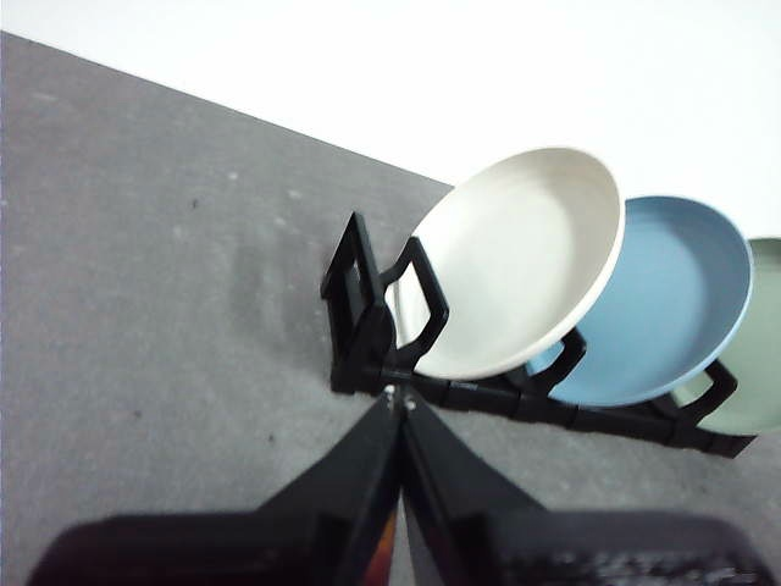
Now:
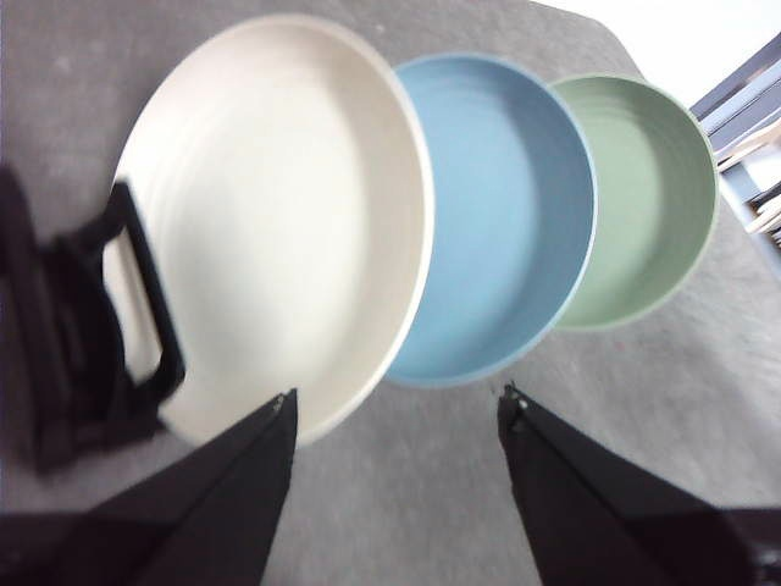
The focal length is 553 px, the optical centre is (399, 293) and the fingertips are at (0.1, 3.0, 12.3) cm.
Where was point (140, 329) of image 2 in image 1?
[412, 320]
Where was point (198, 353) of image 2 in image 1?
[444, 341]
